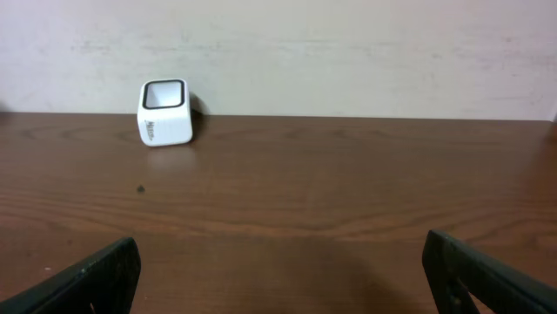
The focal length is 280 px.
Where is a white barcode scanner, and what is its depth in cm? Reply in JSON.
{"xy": [163, 110], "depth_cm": 47.1}
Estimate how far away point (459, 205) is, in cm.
35.9
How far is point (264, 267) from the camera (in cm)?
28.4
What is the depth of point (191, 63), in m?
0.555
